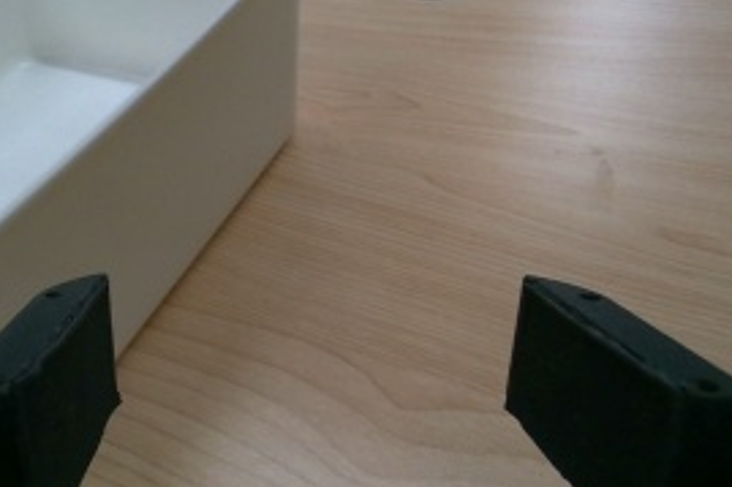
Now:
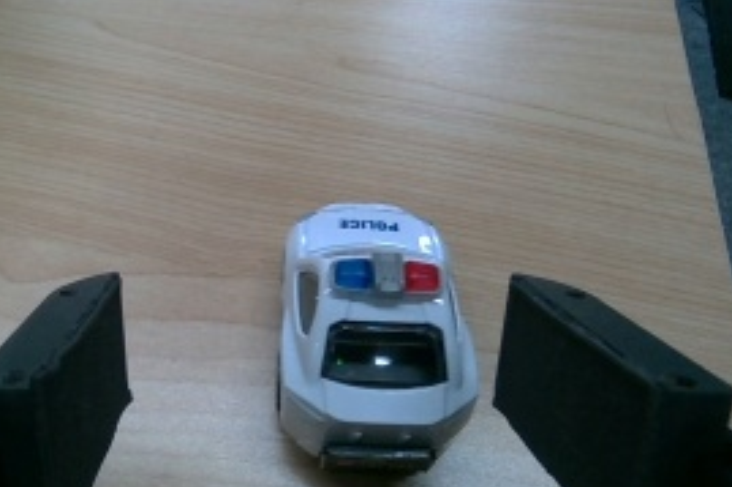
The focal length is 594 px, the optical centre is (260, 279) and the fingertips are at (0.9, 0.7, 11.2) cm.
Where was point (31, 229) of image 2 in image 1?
[408, 362]
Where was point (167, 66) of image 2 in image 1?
[499, 223]
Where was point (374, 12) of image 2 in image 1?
[688, 186]
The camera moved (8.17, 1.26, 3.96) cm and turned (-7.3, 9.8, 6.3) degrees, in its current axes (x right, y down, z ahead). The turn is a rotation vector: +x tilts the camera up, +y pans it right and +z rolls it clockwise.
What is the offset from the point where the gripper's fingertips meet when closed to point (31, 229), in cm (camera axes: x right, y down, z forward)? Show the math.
Match in image 1: (408, 362)
Lens distortion: small
Corrected for the turn = (408, 362) rotated by (7.3, -9.8, -6.3) degrees = (307, 274)
Shift in x = 307 − 31 = 276 px
Pixels from centre = 307 − 260 = 47 px
Depth = (focal length × move right − pixels from centre × move ahead) / shift = (594 × 8.17 − 47 × 3.96) / 276 = (4852.98 − 186.12) / 276 = 4666.86 / 276 = 16.9 cm
Right of the camera = (x − centre x) × depth / focal length = (31 − 260) × 16.9 / 594 = -6.5 cm
Down from the camera = (y − centre y) × depth / focal length = (229 − 279) × 16.9 / 594 = -1.4 cm
From the fingertips = (right, down, depth) − fingertips = (-6.5, -1.4, 16.9) − (0.9, 0.7, 11.2) = (-7.4, -2.1, 5.7) cm
Would closing now pinch that exact spot? no
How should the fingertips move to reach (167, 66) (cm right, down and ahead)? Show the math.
Match in image 1: (499, 223)
Lens distortion: small
Corrected for the turn = (499, 223) rotated by (7.3, -9.8, -6.3) degrees = (380, 130)
Shift in x = 380 − 167 = 213 px
Pixels from centre = 380 − 260 = 120 px
Depth = (focal length × move right − pixels from centre × move ahead) / shift = (594 × 8.17 − 120 × 3.96) / 213 = (4852.98 − 475.2) / 213 = 4377.78 / 213 = 20.6 cm
Right of the camera = (x − centre x) × depth / focal length = (167 − 260) × 20.6 / 594 = -3.2 cm
Down from the camera = (y − centre y) × depth / focal length = (66 − 279) × 20.6 / 594 = -7.4 cm
From the fingertips = (right, down, depth) − fingertips = (-3.2, -7.4, 20.6) − (0.9, 0.7, 11.2) = (-4.1, -8.1, 9.4) cm
Would closing now pinch that exact spot? no
